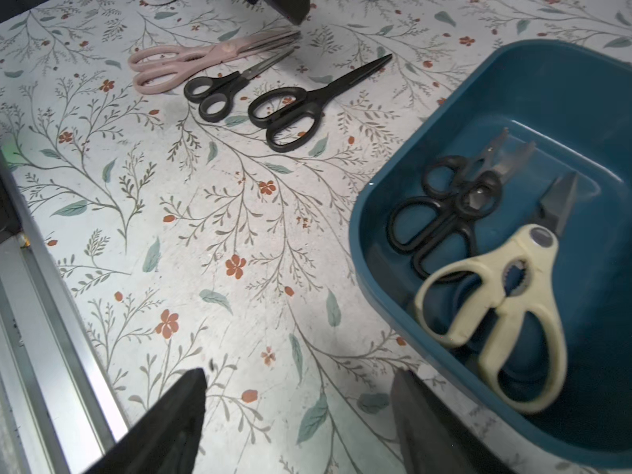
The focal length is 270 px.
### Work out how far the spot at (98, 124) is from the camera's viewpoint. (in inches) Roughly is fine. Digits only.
11

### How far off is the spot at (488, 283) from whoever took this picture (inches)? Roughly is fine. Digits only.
7

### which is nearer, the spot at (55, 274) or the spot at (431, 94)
spot at (55, 274)

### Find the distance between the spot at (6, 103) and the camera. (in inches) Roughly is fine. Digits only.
12

